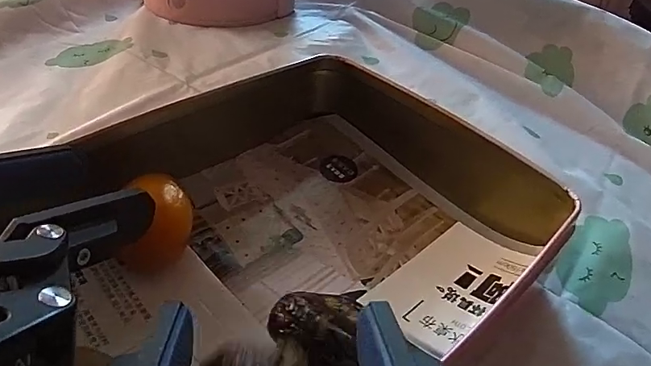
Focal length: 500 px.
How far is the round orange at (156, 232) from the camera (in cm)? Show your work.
Physical span ≈ 3.8 cm
Edges: (152, 271), (164, 174)
Span in the image = sqrt((164 - 152)^2 + (271 - 174)^2) = 98 px
Depth = focal length * physical span / span in the image = 500 * 3.8 / 98 = 19.4 cm
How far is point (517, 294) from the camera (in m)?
0.137
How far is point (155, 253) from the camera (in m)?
0.180
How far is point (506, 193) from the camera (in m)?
0.196
